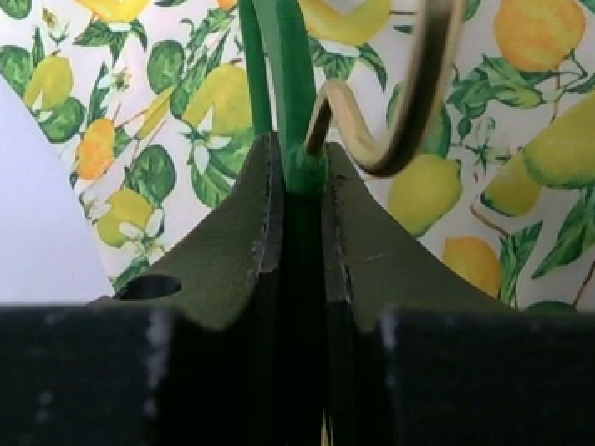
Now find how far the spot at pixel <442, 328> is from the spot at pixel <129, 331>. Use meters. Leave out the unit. 0.021
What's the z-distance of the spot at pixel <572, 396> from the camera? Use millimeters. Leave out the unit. 42
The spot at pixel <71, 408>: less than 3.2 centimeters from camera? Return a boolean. False
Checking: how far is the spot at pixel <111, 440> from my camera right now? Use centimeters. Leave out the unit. 4.2
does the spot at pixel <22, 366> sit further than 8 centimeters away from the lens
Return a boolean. False
